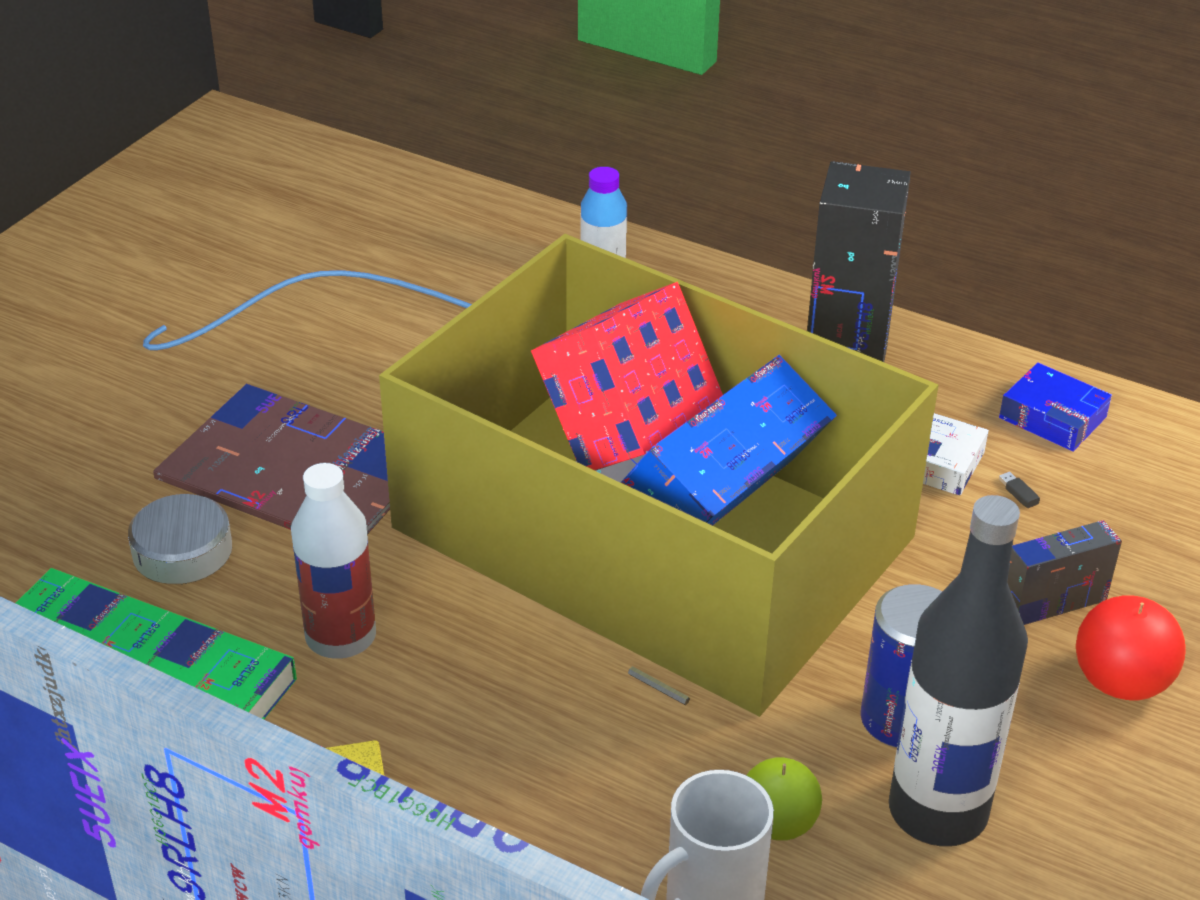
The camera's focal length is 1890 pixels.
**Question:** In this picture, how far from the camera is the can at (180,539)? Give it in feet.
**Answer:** about 5.2 ft

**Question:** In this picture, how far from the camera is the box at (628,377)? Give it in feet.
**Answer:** about 5.0 ft

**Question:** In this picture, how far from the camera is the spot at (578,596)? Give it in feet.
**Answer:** about 5.1 ft

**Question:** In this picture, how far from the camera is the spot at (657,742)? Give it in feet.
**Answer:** about 4.8 ft

